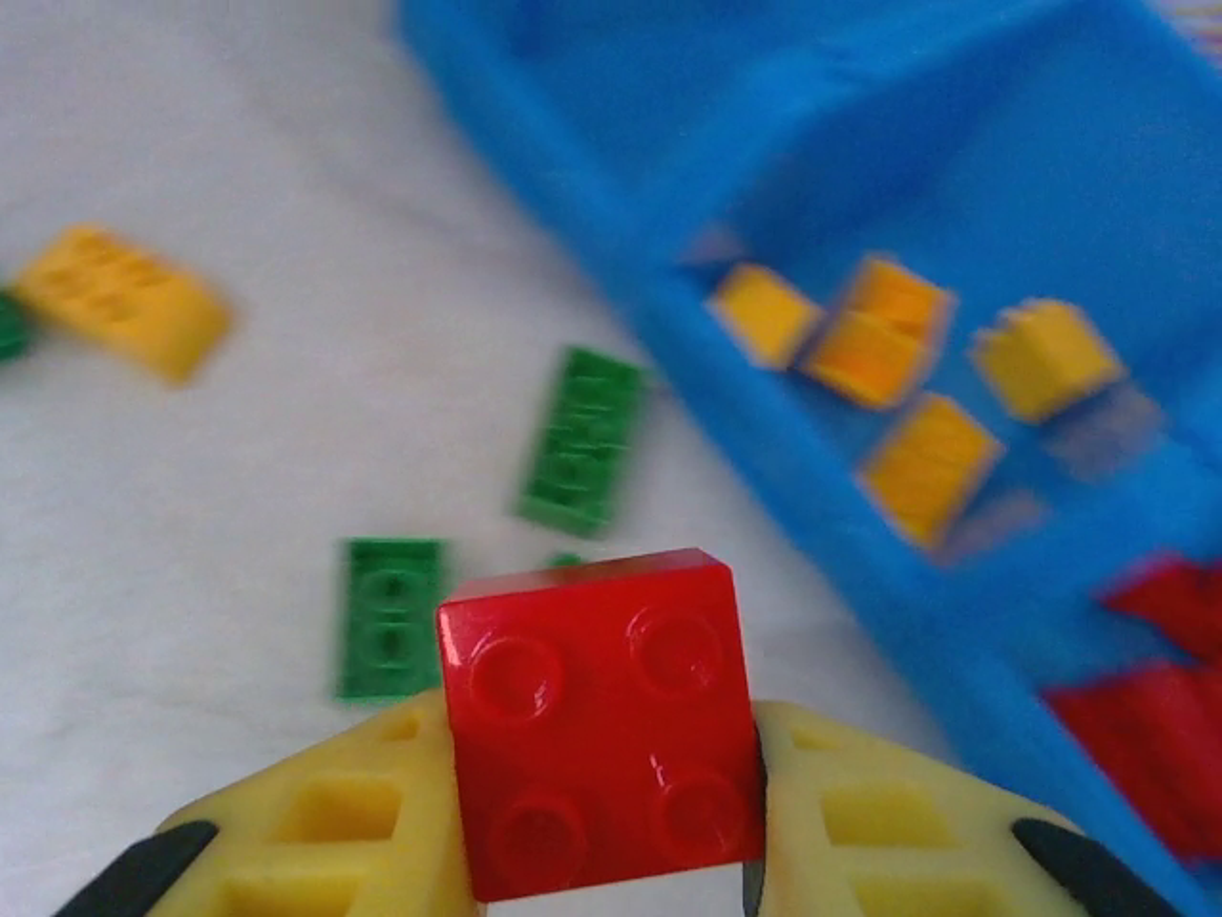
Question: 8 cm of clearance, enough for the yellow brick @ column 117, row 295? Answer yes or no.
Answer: Yes.

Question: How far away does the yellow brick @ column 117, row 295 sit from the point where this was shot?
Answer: Roughly 23.9 cm.

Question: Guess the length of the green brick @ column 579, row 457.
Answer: Roughly 6.6 cm.

